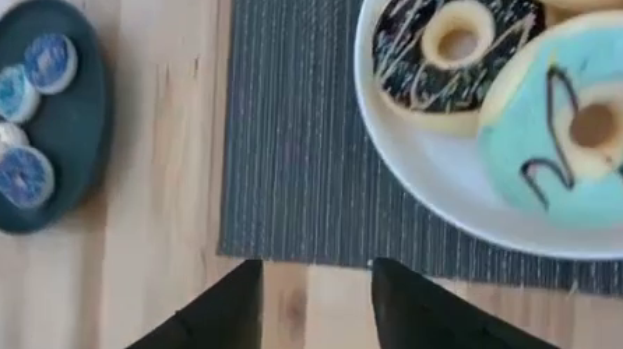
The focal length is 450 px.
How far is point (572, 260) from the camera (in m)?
0.20
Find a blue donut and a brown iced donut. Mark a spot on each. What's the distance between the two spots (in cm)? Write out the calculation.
Blue donut: at (576, 183), depth: about 16.9 cm
Brown iced donut: at (458, 23), depth: about 19.9 cm
Difference in the image plane: about 7.9 cm
Depth difference = 19.9 - 16.9 = 3.0 cm
Straight-line distance = sqrt(difference in the image plane^2 + depth difference^2) = sqrt(7.9^2 + 3.0^2) = 8.5 cm
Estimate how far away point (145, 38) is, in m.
0.34
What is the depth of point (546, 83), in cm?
16.0
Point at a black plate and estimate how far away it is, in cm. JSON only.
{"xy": [67, 129], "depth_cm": 36.9}
